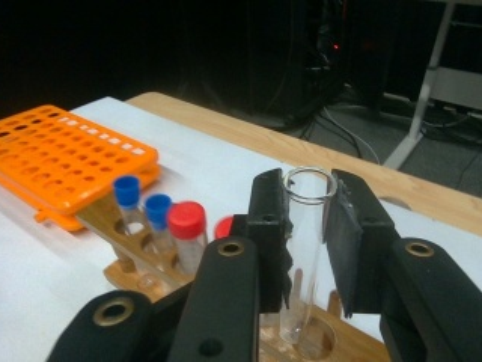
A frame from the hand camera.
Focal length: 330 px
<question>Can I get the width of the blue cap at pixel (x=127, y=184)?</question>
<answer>14 millimetres</answer>
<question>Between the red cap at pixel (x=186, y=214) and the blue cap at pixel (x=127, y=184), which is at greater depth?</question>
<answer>the blue cap</answer>
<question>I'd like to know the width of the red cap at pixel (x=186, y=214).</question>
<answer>20 millimetres</answer>
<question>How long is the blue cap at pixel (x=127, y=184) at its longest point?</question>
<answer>21 millimetres</answer>
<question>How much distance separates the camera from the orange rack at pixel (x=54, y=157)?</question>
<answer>374 millimetres</answer>
